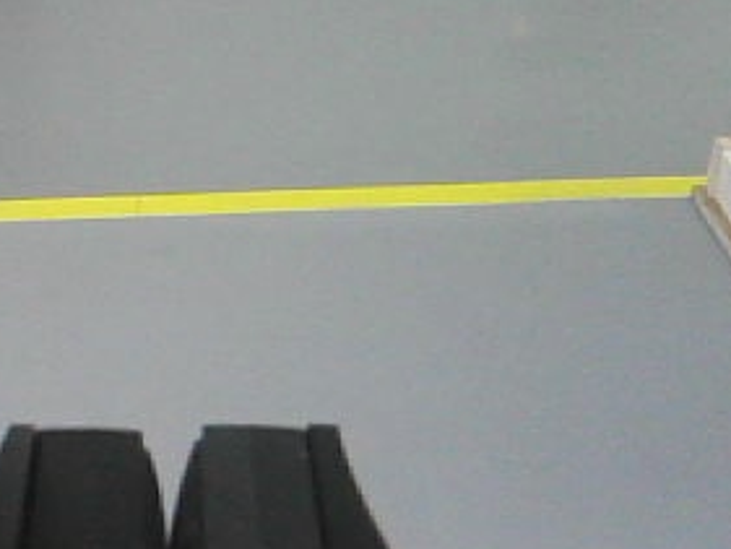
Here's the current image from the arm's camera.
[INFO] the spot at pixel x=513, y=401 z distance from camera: 1.47m
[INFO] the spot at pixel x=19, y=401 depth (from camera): 1.43m
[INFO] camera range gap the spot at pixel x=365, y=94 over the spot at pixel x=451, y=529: 0.72m
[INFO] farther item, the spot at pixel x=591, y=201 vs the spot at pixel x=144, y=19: The spot at pixel x=144, y=19
